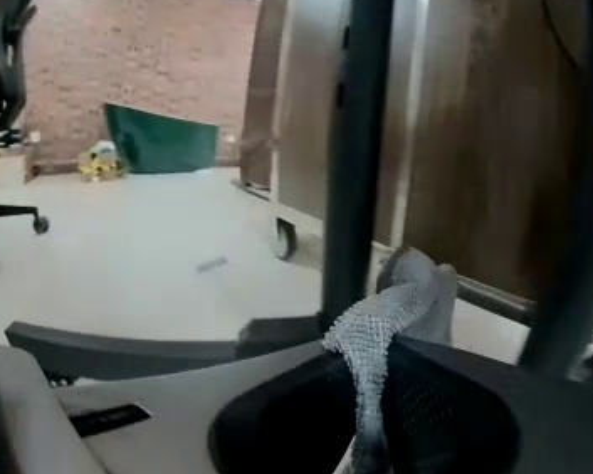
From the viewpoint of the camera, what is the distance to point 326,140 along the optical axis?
1.451 ft

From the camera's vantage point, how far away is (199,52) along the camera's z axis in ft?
10.326

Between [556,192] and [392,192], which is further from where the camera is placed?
[392,192]

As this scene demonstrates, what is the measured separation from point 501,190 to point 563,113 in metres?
0.106

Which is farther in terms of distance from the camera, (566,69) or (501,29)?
(501,29)

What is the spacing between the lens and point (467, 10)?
0.182 meters

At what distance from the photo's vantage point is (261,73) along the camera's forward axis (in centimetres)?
72.6

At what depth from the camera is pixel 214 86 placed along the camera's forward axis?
11.445 feet

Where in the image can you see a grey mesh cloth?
(380, 323)

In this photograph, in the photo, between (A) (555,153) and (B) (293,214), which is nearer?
(A) (555,153)

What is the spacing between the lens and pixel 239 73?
361.4 cm

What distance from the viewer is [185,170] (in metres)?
3.060

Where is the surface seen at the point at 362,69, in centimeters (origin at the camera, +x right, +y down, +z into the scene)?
(4.6, -13.6, 17.4)

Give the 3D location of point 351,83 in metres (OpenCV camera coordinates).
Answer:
(0.039, -0.125, 0.180)

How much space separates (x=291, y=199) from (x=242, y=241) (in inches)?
16.58

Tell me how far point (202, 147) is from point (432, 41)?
10.653 feet

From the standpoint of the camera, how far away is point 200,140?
3013 millimetres

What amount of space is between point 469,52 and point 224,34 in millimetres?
4335
